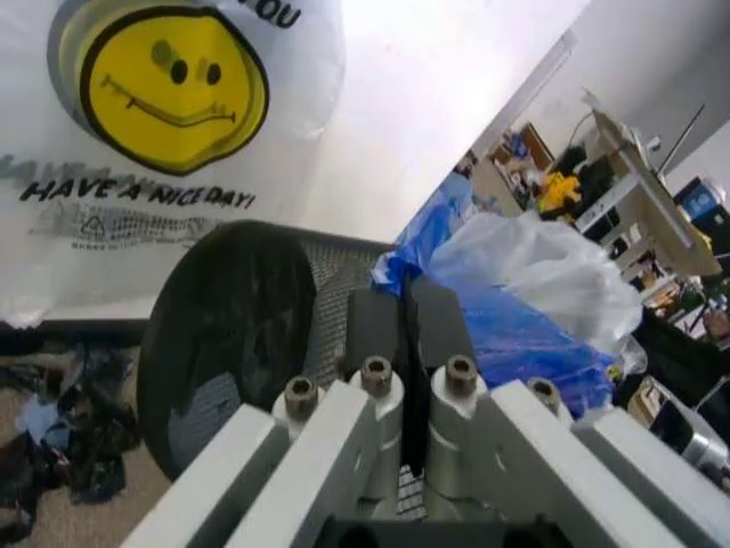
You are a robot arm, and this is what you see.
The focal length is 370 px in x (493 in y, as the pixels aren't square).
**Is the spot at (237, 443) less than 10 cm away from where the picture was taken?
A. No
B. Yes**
B.

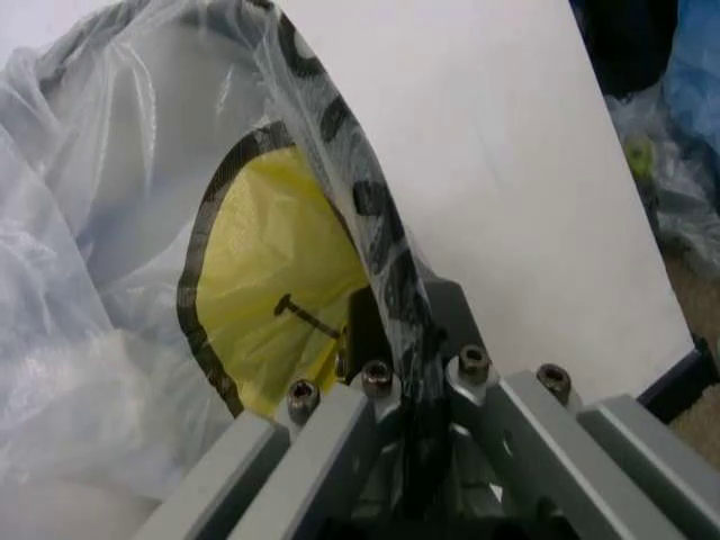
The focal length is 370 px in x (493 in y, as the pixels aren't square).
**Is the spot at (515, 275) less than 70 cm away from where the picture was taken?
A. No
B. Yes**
B.

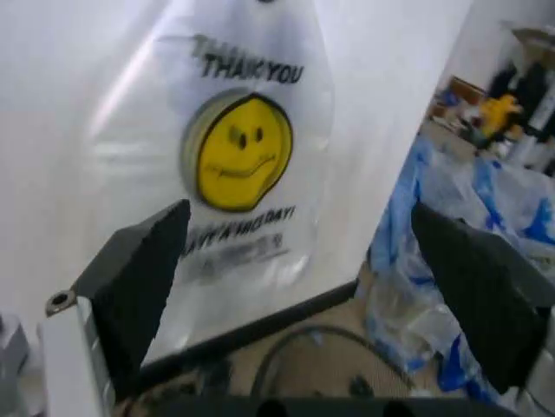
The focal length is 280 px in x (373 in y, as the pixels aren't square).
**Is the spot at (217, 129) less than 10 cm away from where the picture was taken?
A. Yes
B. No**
B.

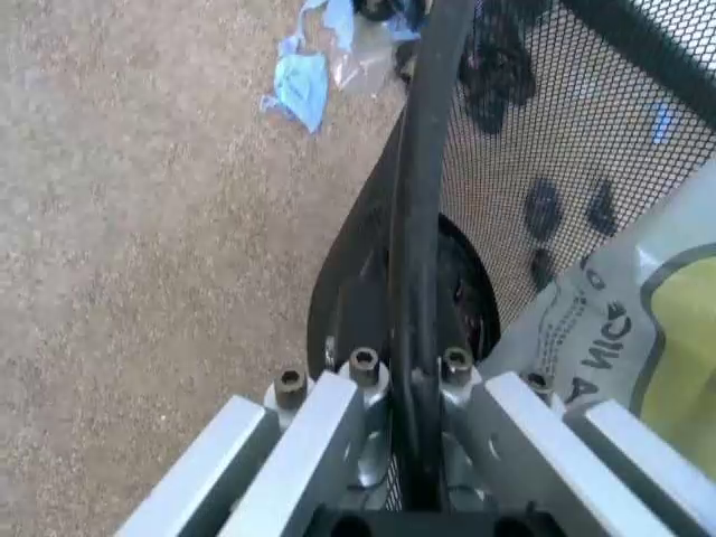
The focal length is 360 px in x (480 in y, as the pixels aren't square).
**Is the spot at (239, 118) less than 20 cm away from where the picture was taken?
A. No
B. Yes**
A.

